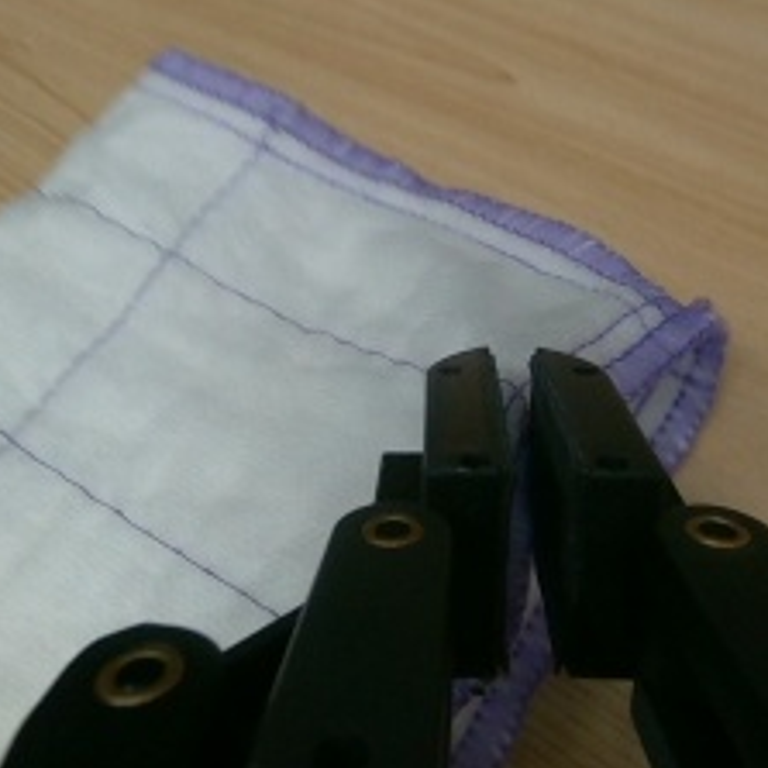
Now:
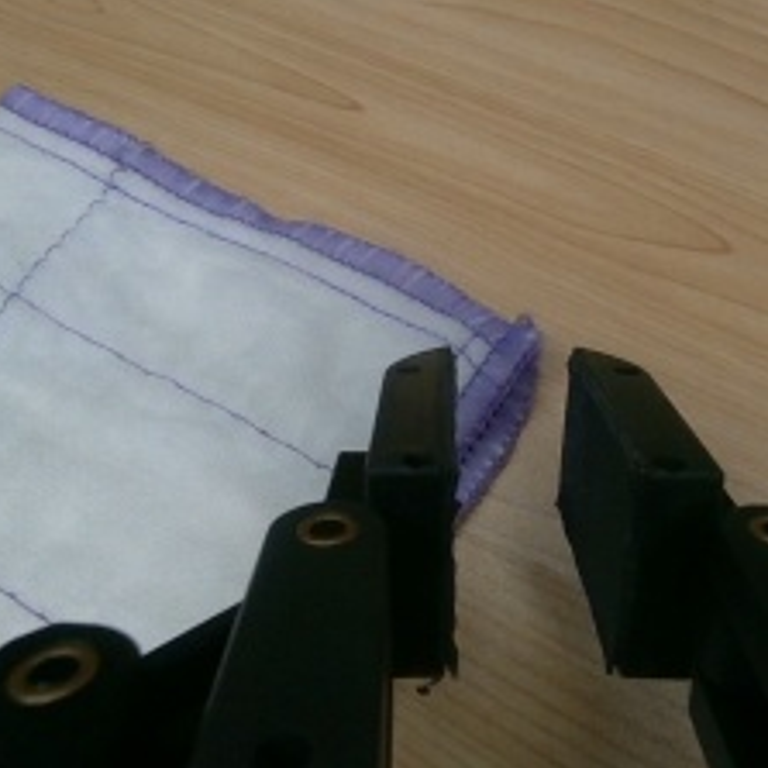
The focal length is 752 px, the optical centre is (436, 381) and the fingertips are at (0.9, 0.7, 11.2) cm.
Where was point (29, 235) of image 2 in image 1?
[184, 196]
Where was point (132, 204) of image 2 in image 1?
[285, 166]
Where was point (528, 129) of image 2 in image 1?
[693, 105]
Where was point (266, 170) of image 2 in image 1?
[419, 142]
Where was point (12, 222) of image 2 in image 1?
[167, 182]
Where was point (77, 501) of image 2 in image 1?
[240, 454]
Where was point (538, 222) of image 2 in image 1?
[709, 203]
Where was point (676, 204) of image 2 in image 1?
out of view
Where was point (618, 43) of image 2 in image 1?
out of view
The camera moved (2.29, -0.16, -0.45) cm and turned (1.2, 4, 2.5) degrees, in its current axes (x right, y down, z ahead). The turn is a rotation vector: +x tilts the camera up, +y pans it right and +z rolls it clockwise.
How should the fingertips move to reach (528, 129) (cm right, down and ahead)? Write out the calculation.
Match in image 1: (693, 105)
Lens distortion: small
With the camera's turn undone = (693, 105) rotated by (-1.2, -4, -2.5) degrees = (623, 119)
Shift in x = 623 − 528 = 95 px
Pixels from centre = 623 − 436 = 187 px
Depth = (focal length × move right − pixels from centre × move ahead) ÷ shift = (752 × 2.29 − 187 × (-0.45)) ÷ 95 = (1722.08 − (-84.15)) ÷ 95 = 1806.23 ÷ 95 = 19.0 cm
Right of the camera = (x − centre x) × depth ÷ focal length = (528 − 436) × 19.0 ÷ 752 = 2.3 cm
Down from the camera = (y − centre y) × depth ÷ focal length = (129 − 381) × 19.0 ÷ 752 = -6.4 cm
From the fingertips = (right, down, depth) − fingertips = (2.3, -6.4, 19.0) − (0.9, 0.7, 11.2) = (1.4, -7.1, 7.8) cm
Between the fingers? no
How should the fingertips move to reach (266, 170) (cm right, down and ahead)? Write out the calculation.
Match in image 1: (419, 142)
Lens distortion: small
With the camera's turn undone = (419, 142) rotated by (-1.2, -4, -2.5) degrees = (357, 160)
Shift in x = 357 − 266 = 91 px
Pixels from centre = 357 − 436 = -79 px
Depth = (focal length × move right − pixels from centre × move ahead) ÷ shift = (752 × 2.29 − (-79) × (-0.45)) ÷ 91 = (1722.08 − 35.55) ÷ 91 = 1686.53 ÷ 91 = 18.5 cm
Right of the camera = (x − centre x) × depth ÷ focal length = (266 − 436) × 18.5 ÷ 752 = -4.2 cm
Down from the camera = (y − centre y) × depth ÷ focal length = (170 − 381) × 18.5 ÷ 752 = -5.2 cm
From the fingertips = (right, down, depth) − fingertips = (-4.2, -5.2, 18.5) − (0.9, 0.7, 11.2) = (-5.1, -5.9, 7.3) cm
Between the fingers? no
